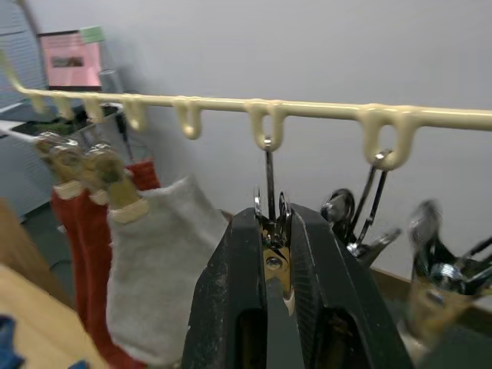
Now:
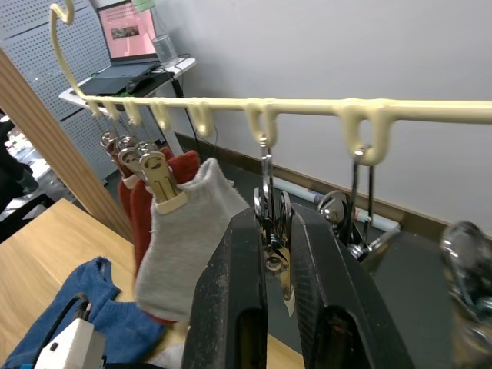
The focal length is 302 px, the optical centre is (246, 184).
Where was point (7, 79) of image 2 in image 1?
out of view
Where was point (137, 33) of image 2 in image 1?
[81, 64]
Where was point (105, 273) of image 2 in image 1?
[5, 336]
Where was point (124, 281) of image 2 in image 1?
[33, 347]
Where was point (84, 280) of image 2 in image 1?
out of view
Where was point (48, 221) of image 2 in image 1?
out of view
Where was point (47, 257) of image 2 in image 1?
out of view
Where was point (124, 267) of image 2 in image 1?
[34, 326]
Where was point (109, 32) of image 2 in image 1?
[49, 60]
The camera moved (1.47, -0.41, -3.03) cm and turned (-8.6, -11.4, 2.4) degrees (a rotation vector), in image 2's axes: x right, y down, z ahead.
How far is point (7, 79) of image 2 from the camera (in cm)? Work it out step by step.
In image 1: out of view, so can't triangulate
Depth by eye ≈ 40.5 cm
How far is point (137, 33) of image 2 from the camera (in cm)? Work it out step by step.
In image 1: (81, 64)
Lens distortion: small
Without the rotation = (81, 64) rotated by (8.6, 11.4, -2.4) degrees = (138, 27)
Shift in y = 27 − 33 = -6 px, too small to triangulate
Depth by eye ≈ 119.6 cm
